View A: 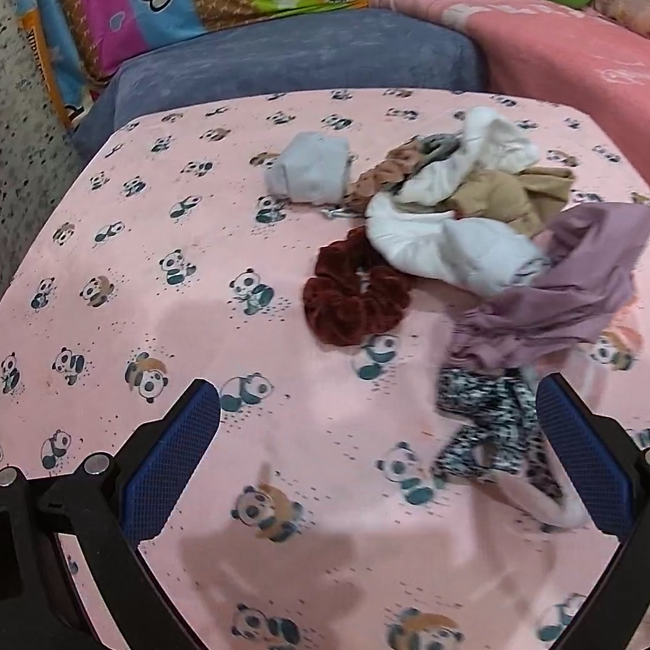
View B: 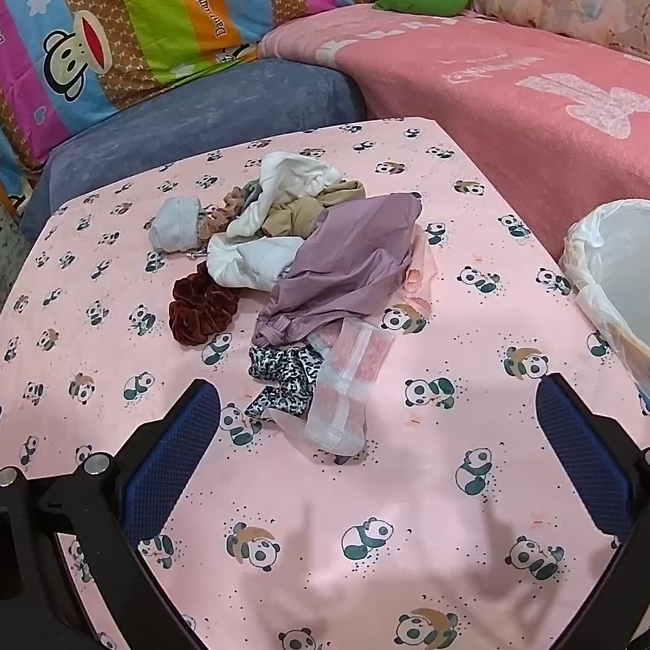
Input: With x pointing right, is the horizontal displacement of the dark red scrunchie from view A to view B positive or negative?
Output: negative
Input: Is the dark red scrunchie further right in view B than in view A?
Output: no
